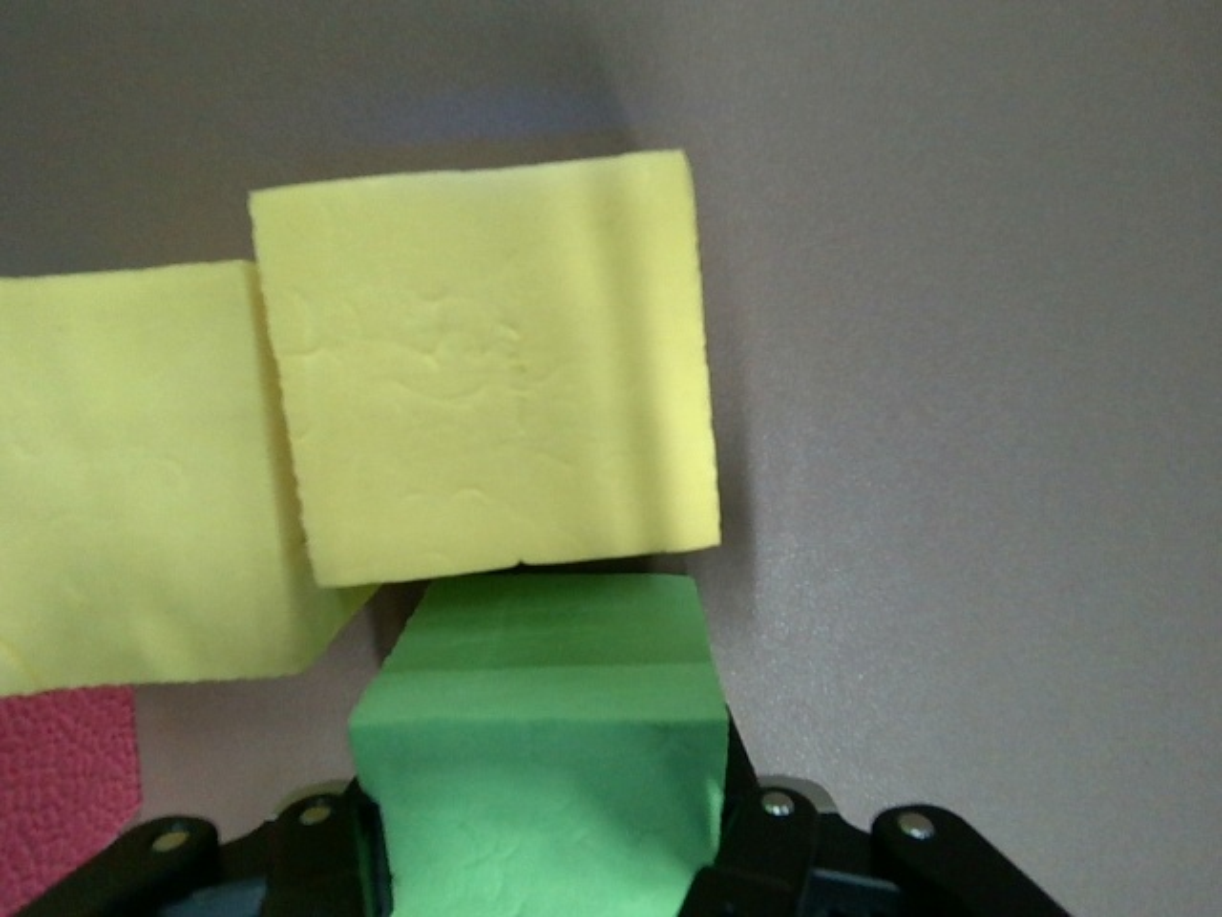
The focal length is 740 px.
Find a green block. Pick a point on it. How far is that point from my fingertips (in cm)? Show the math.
Where the fingertips would meet: at (566, 730), depth ≈ 16.4 cm
Green block: at (541, 725), depth ≈ 10.7 cm
Forward = object depth − fingertip depth = 10.7 − 16.4 = -5.7 cm
Right of the fingertips ≈ 0.0 cm
Down from the fingertips ≈ -2.1 cm
Total distance = √(forward² + right² + down²) = √((-5.7)² + 0.0² + (-2.1)²) = 6.1 cm
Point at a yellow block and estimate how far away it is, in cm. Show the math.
Location: (489, 333)
Opposite edges: (283, 390), (703, 345)
Apparent size = √((703 − 283)² + (390 − 345)²) = 422 px
Physical size ≈ 6.2 cm
Distance from the camera = focal length × physical size ÷ apparent size = 740 × 6.2 ÷ 422 = 10.9 cm
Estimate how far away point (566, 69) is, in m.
0.155
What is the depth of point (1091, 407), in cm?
16.8
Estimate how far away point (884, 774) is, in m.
0.183
